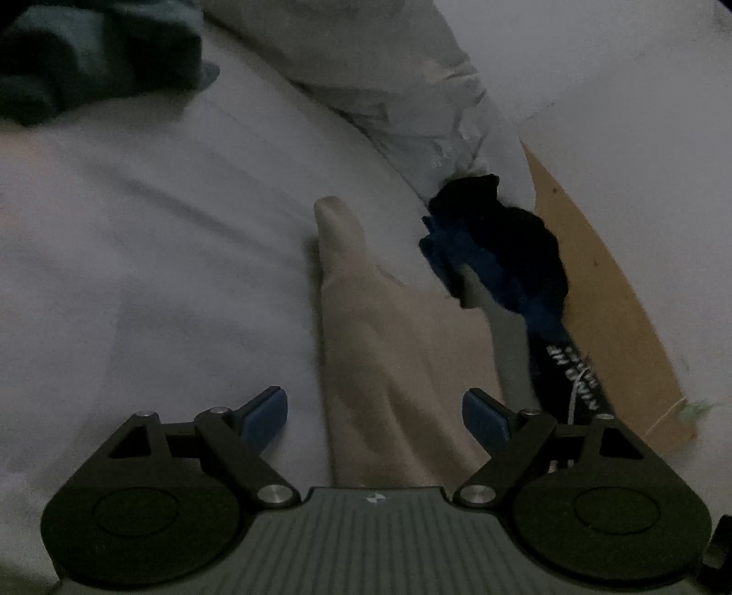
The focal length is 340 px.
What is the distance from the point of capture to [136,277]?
0.111 meters

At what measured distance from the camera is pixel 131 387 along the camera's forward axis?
91 millimetres

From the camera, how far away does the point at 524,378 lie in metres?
0.561

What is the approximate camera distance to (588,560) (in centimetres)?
3.7

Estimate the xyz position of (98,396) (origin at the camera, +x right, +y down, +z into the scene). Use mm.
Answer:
(-87, 26, 78)

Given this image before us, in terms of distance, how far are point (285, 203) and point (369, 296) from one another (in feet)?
0.333

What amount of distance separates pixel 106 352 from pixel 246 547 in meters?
0.085

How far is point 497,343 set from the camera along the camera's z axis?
0.450 metres

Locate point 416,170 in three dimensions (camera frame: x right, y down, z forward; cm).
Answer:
(8.3, -30.4, 68.5)

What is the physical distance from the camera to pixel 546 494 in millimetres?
56

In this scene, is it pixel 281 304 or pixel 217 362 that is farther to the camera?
pixel 281 304

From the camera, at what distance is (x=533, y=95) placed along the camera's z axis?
1174mm

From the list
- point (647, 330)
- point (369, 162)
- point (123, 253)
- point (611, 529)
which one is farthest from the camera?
point (647, 330)

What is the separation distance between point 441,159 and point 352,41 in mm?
336

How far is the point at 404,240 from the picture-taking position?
1.432 ft

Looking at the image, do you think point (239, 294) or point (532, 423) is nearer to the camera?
point (532, 423)

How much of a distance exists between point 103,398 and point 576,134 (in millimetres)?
1587

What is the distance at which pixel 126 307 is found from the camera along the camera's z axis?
0.102 metres

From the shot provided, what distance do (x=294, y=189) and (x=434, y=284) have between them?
0.233m

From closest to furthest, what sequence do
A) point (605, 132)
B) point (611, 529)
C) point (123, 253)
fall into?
point (611, 529) → point (123, 253) → point (605, 132)

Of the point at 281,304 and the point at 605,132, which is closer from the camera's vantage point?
the point at 281,304

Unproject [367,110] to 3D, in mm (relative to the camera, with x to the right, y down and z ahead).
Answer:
(-18, -368, 548)

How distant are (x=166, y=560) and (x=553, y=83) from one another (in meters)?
1.722
